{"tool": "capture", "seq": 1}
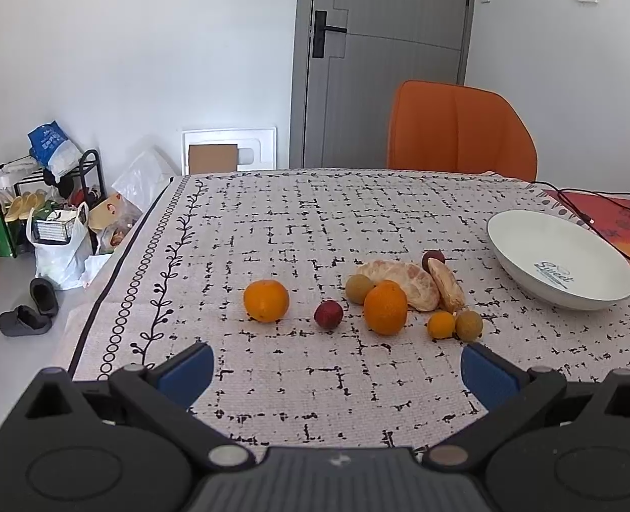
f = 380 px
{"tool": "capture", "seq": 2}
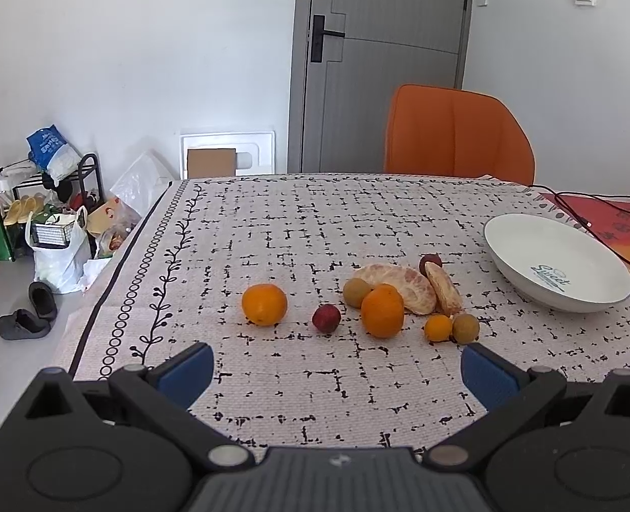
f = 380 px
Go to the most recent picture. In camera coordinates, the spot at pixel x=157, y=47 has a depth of 146 centimetres.
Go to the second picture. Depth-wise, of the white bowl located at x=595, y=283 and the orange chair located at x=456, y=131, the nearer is the white bowl.
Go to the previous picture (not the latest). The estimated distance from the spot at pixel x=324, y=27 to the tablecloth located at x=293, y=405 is 172 centimetres.
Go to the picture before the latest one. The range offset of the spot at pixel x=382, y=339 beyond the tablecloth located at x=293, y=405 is 6 centimetres.
